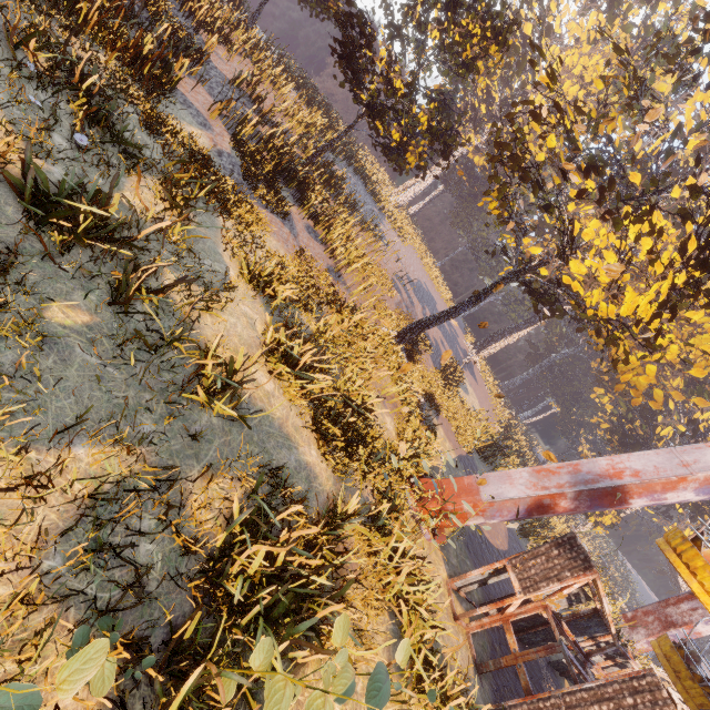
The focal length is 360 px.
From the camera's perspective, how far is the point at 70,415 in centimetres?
439

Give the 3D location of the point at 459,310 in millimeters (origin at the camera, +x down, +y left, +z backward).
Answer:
(-2254, -5260, -17812)

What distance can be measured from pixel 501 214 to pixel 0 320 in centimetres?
2062

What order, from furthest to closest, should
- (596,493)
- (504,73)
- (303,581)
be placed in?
(504,73)
(596,493)
(303,581)

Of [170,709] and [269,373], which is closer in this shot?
[170,709]

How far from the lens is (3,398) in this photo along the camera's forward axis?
12.9ft

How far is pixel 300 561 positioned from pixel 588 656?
12.0 metres

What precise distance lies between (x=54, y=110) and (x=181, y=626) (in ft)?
29.7

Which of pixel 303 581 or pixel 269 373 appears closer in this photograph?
pixel 303 581

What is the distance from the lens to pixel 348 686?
3967 millimetres

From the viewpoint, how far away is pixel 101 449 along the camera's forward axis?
4.24 metres

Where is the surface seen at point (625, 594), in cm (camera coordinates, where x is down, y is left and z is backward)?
(4079, -4608, -6056)

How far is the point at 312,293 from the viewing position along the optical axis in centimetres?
1348

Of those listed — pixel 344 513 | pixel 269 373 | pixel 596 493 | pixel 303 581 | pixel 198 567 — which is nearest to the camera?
pixel 198 567

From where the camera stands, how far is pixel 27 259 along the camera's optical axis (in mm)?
4984

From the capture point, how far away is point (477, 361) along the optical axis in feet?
144

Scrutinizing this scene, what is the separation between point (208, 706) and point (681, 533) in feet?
29.3

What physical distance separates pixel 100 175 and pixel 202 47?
14891 mm

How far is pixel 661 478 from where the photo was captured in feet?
34.1

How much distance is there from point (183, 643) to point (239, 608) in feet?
2.82

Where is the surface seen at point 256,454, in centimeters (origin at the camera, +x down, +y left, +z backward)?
(174, 173, -624)

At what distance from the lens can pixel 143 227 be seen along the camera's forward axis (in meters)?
7.19
